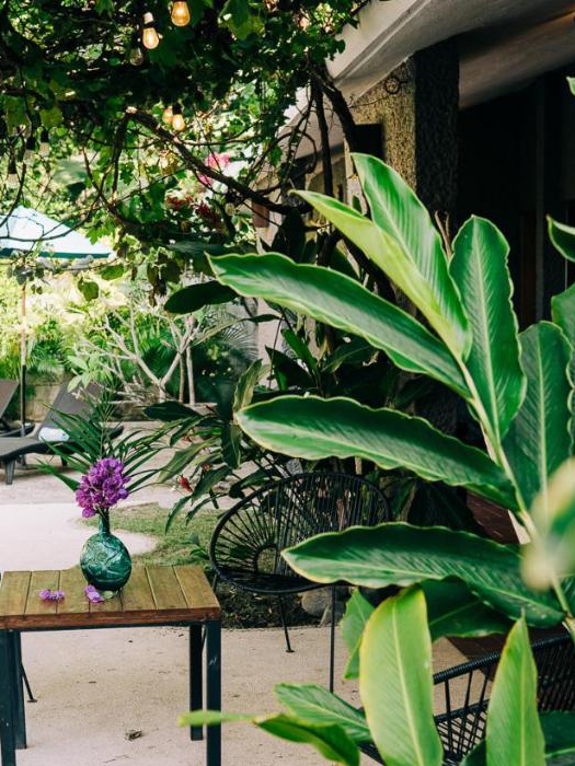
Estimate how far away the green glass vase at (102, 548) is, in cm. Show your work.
Edges: (105, 513), (105, 592)
Real span ≈ 24.9 cm
Span in the image = 592 - 513 = 79 px
Focal length ≈ 1160 px
Distance from the camera = focal length · real span / span in the image = 1160 · 24.9 / 79 = 365.6 cm
